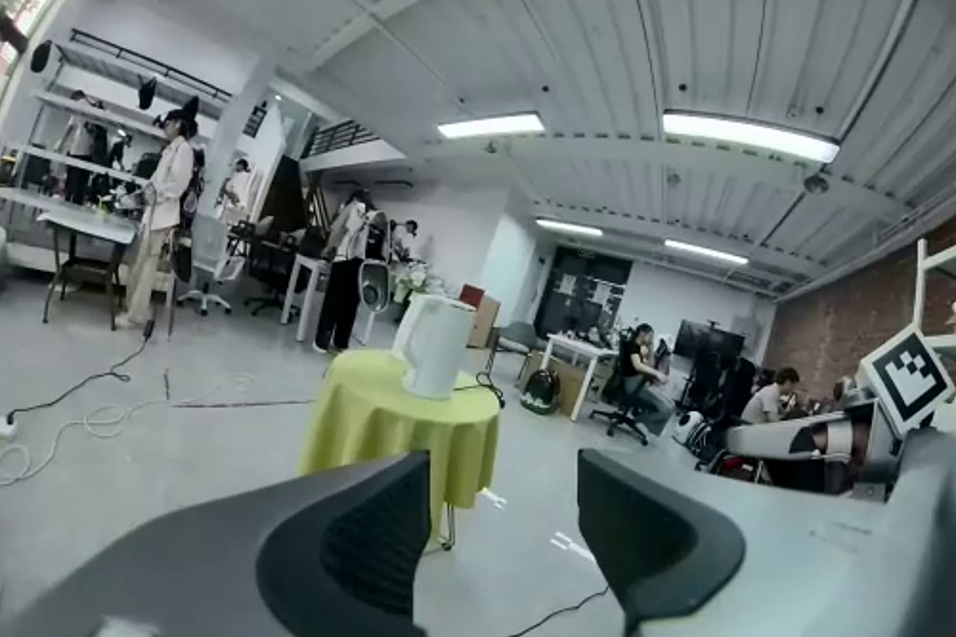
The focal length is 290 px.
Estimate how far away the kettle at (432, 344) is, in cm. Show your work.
Real size: about 17.5 cm
Endpoints: (396, 333), (463, 355)
Apparent size = sqrt((463 - 396)^2 + (355 - 333)^2) = 71 px
Distance from the camera = focal length * real size / apparent size = 290 * 17.5 / 71 = 71.5 cm
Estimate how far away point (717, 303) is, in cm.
439.8
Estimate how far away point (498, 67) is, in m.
1.972
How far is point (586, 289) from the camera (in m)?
5.040
